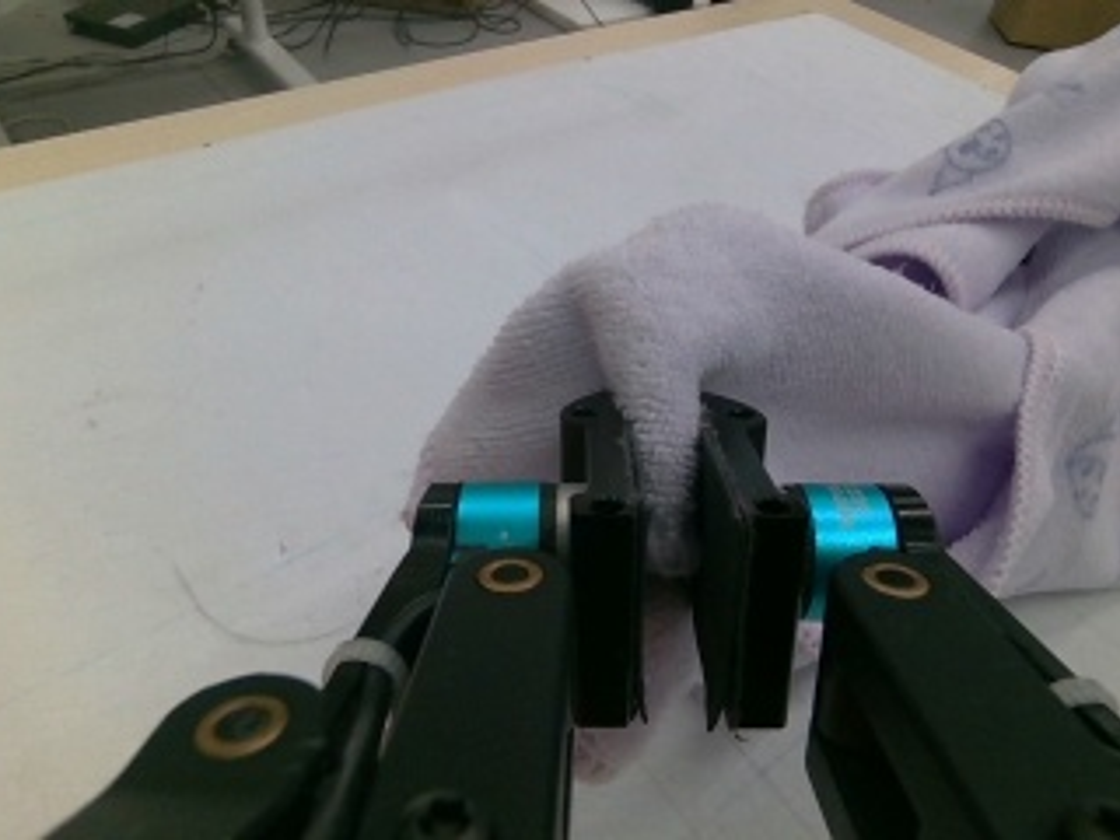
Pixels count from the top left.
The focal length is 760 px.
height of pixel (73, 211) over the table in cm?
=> It's 0.0 cm up.
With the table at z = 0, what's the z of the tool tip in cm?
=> I'd estimate 7.9 cm.
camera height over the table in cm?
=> The camera is at 16.6 cm.
